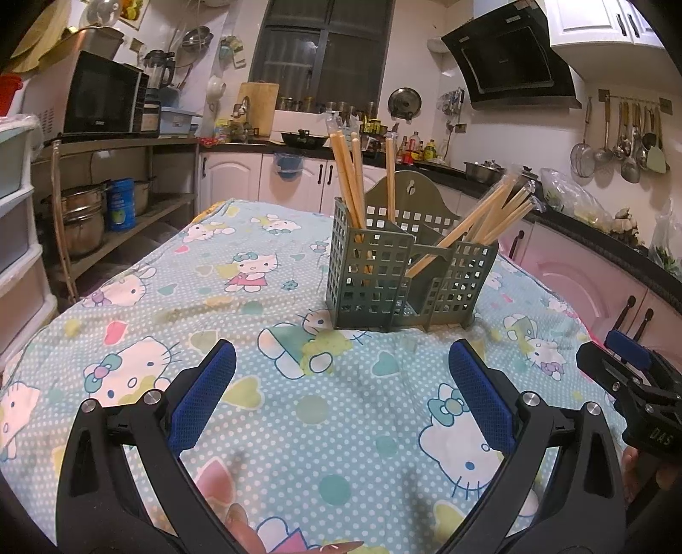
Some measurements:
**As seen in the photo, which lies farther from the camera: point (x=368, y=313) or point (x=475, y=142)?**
Point (x=475, y=142)

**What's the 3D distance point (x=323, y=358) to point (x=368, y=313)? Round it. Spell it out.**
Seven centimetres

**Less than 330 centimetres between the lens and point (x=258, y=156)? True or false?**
True

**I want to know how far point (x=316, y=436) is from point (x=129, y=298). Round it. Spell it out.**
Twenty-five centimetres

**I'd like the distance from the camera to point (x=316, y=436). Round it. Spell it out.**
Fifteen centimetres

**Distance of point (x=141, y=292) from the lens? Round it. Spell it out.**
Twenty-four centimetres

